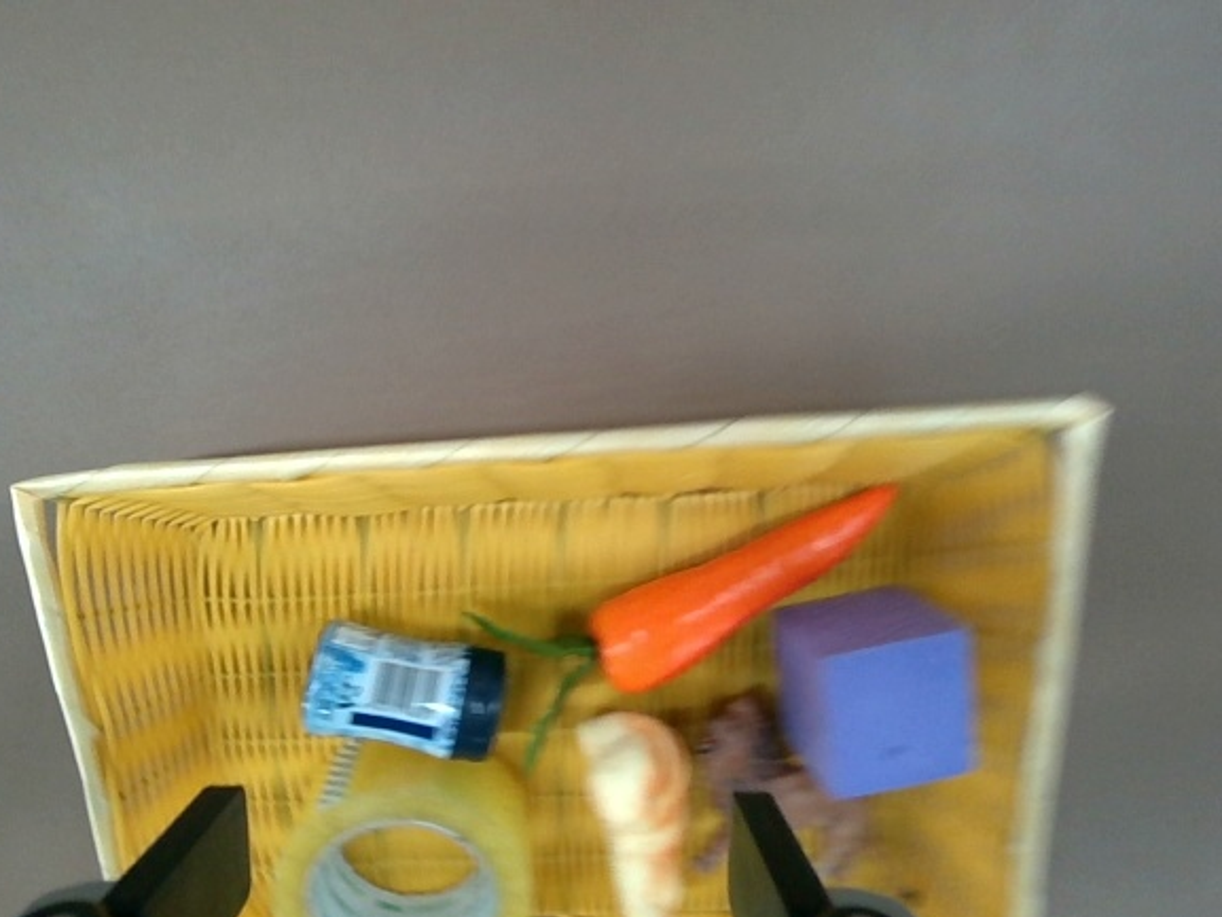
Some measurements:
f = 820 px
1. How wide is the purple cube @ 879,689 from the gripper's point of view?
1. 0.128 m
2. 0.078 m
2.
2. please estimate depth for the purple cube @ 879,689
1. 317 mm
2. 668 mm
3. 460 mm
1.
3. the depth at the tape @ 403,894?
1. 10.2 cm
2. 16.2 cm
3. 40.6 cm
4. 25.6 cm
3.
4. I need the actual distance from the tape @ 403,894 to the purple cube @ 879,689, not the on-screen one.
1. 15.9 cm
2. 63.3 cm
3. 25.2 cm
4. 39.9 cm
3.
